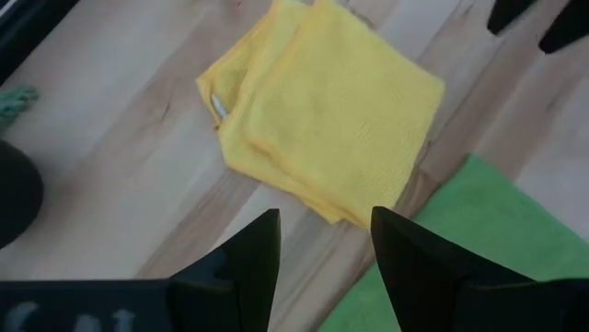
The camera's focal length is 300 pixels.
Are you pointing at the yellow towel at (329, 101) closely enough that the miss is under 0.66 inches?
No.
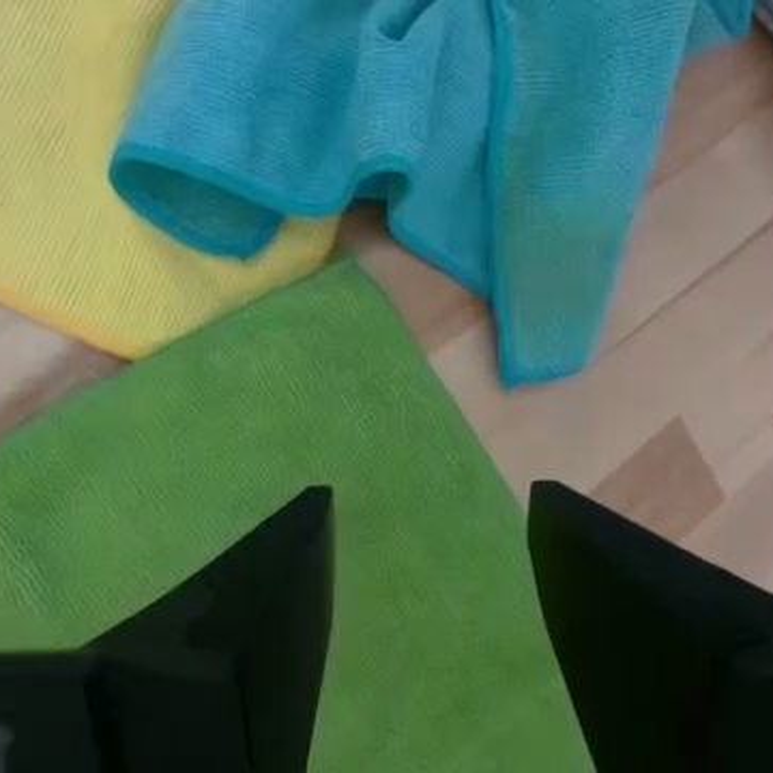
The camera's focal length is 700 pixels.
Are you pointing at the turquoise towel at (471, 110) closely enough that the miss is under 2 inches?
No.
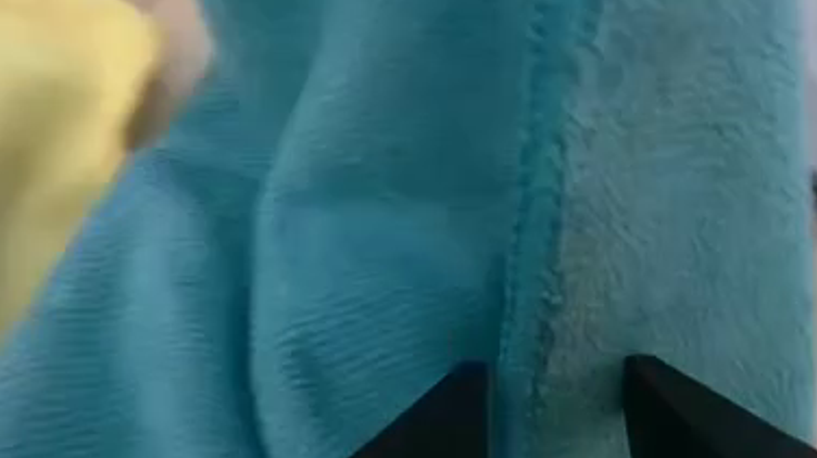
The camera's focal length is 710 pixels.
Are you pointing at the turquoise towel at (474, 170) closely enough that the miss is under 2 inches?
Yes.
